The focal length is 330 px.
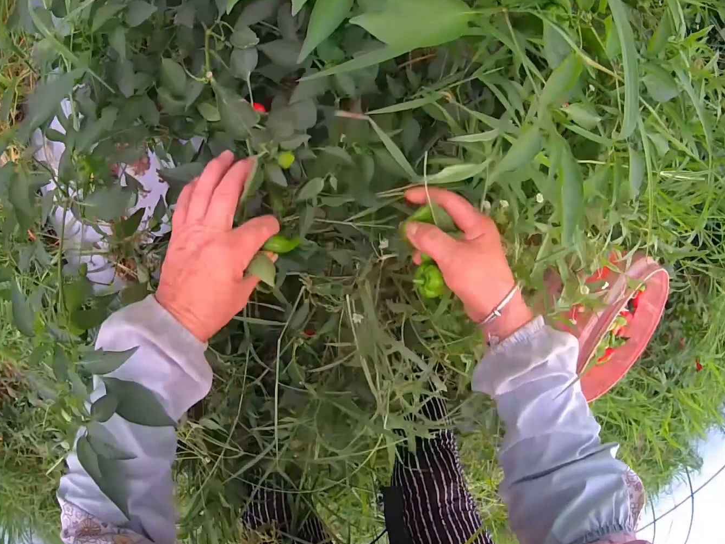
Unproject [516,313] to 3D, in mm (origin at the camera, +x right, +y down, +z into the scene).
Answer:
(127, 35, 252)

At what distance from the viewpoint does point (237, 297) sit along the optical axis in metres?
0.25

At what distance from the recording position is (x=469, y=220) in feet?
0.92

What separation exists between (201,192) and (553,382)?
324 millimetres

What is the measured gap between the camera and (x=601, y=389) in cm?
56.8

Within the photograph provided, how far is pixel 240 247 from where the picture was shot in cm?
24.3

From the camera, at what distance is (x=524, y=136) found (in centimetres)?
14.5

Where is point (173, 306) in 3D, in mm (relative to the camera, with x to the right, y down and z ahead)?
(-143, 28, 223)

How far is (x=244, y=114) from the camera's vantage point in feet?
0.69

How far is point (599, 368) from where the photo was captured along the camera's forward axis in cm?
59.5

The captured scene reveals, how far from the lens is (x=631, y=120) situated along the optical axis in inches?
3.74

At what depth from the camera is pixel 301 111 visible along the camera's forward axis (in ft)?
0.83

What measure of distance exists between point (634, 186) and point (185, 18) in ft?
1.38

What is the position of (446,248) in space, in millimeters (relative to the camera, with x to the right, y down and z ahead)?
(69, -19, 269)

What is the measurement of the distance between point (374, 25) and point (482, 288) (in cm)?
20.6
